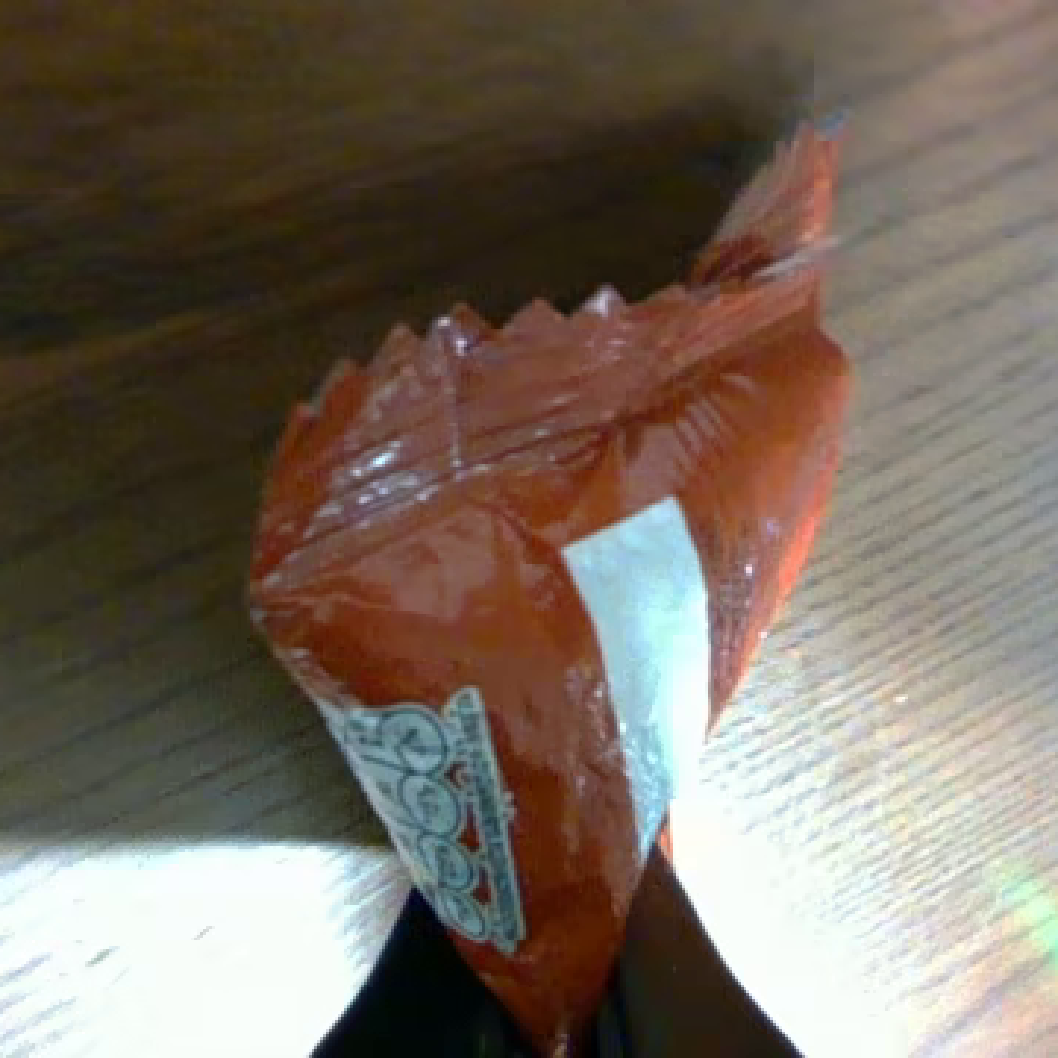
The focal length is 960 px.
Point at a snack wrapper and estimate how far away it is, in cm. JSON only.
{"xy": [548, 486], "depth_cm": 6.4}
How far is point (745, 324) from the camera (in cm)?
6.9
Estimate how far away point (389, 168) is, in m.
0.061
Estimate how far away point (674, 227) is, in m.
0.071
